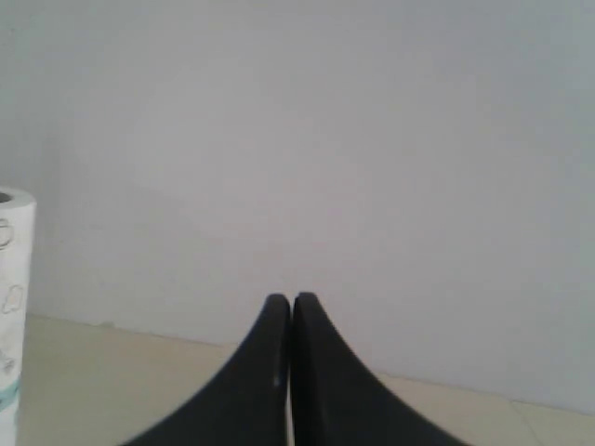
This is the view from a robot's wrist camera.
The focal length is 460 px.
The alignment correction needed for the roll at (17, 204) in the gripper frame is 0.217 m left and 0.057 m down.
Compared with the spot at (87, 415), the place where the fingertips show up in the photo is higher.
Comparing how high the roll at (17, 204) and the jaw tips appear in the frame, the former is higher.
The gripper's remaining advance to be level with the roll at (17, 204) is 0.244 m.
